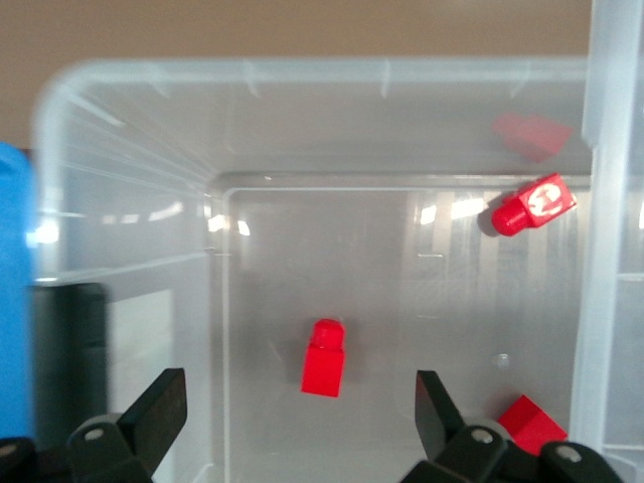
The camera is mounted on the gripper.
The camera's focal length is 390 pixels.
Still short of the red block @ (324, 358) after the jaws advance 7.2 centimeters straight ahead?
Yes
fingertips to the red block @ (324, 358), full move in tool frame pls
1.0 centimeters to the right / 4.0 centimeters down / 14.2 centimeters forward
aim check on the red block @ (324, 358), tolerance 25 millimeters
No
